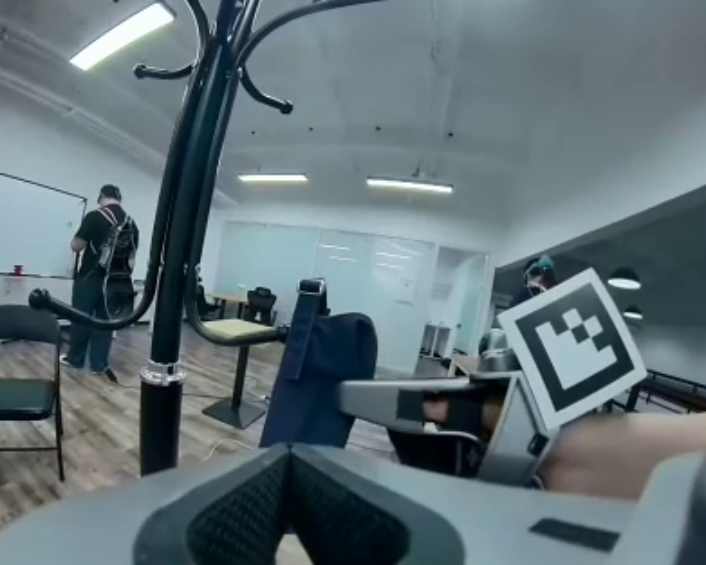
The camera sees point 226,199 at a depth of 15.8 ft.
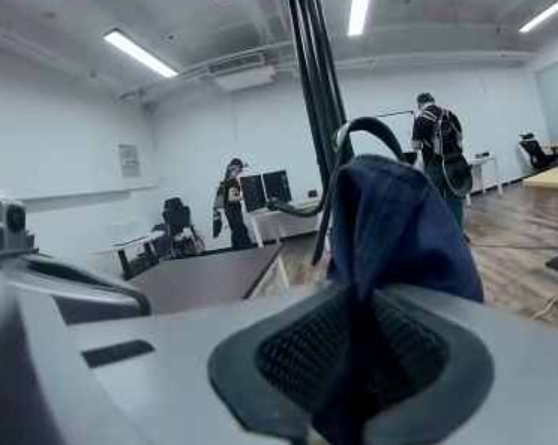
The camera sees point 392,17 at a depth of 8.0 ft.
